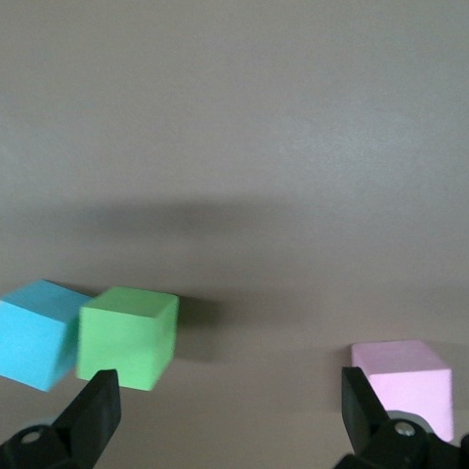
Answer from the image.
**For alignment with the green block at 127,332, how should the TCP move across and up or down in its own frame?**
0.087 meters to the left / 0.029 meters down

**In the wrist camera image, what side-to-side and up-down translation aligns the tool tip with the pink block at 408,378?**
0.129 meters to the right / 0.064 meters down

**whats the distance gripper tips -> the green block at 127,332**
About 0.153 meters

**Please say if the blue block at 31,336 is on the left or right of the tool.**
Left

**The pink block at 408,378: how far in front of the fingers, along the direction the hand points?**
About 0.117 meters

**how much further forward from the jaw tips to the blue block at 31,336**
About 0.129 meters

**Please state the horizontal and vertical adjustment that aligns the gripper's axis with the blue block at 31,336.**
0.165 meters to the left / 0.034 meters down

